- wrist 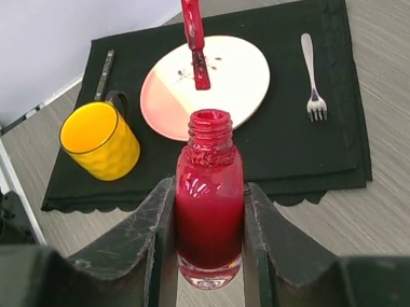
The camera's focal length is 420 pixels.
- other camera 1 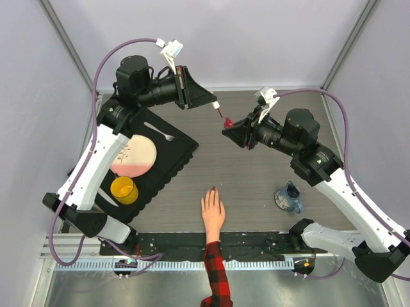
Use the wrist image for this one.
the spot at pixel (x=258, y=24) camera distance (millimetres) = 711
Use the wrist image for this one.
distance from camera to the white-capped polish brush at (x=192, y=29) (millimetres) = 120
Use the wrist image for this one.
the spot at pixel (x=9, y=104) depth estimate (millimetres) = 817
